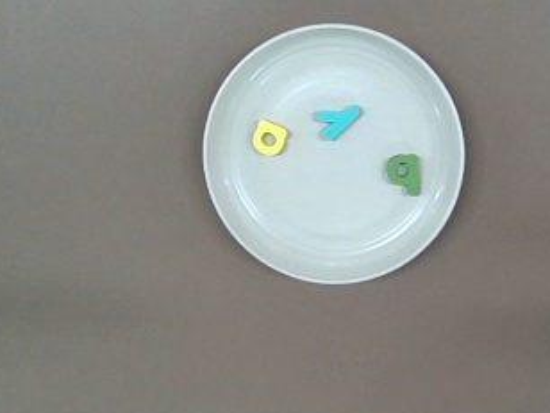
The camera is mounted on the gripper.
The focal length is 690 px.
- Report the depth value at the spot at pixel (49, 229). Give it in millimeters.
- That's 600 mm.
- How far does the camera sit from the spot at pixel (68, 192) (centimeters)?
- Around 59 cm.
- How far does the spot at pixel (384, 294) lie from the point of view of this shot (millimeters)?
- Close to 567 mm.
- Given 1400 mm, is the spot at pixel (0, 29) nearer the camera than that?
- Yes
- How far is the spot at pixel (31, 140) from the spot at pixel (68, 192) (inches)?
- ~2 in
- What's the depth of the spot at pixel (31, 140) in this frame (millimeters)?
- Roughly 585 mm from the viewpoint.
